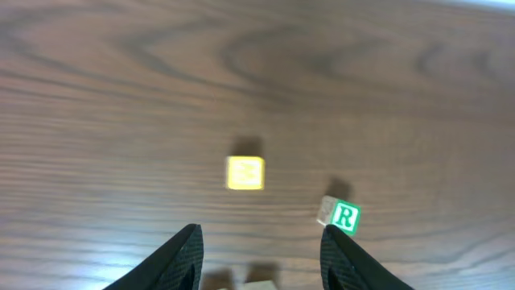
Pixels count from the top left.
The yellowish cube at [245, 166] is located 0.15m from the end effector's fingertips.
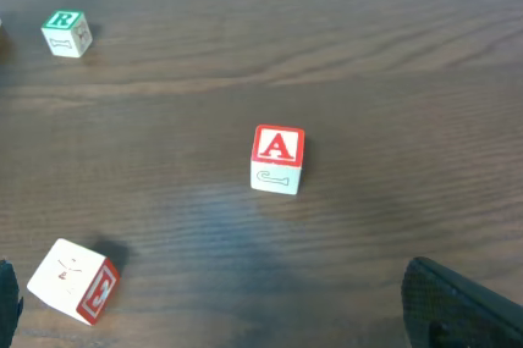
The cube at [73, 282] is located 0.13m from the end effector's fingertips.
